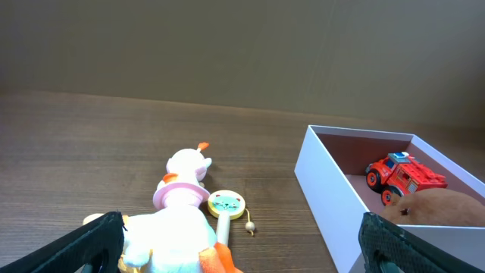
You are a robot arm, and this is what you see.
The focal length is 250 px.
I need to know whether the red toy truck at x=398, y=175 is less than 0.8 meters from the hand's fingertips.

Yes.

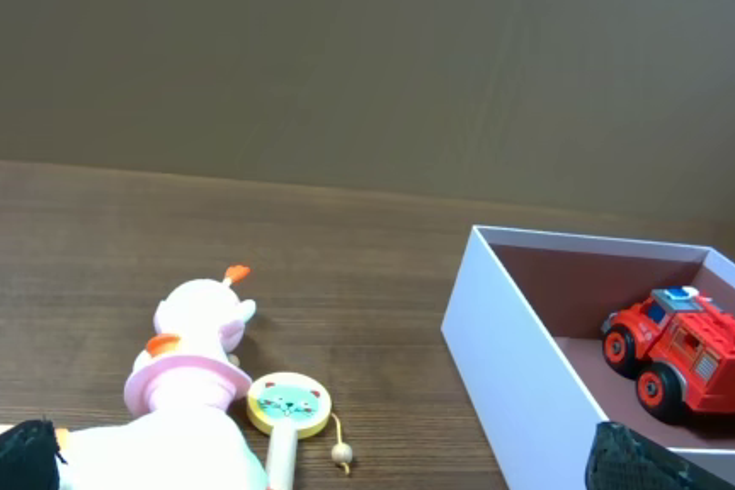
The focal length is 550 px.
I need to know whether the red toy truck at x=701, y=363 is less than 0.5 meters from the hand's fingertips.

Yes.

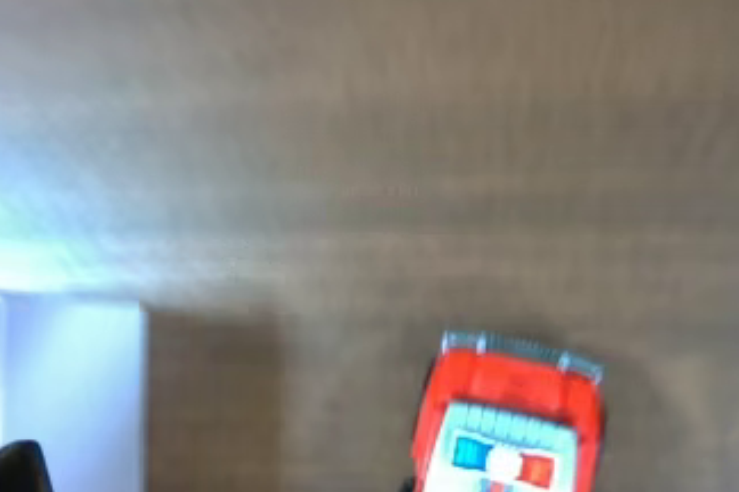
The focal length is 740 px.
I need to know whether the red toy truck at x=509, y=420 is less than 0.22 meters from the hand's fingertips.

Yes.

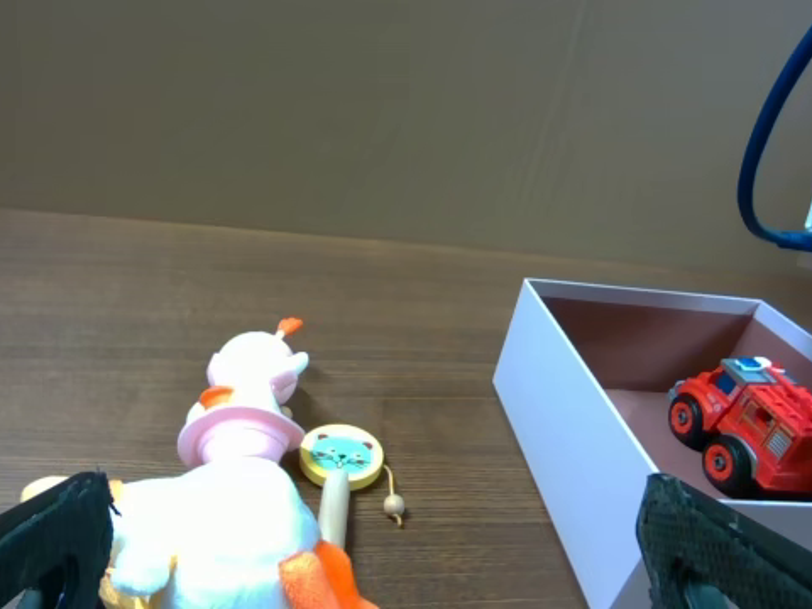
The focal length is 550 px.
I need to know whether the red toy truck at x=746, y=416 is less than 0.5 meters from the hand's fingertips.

Yes.

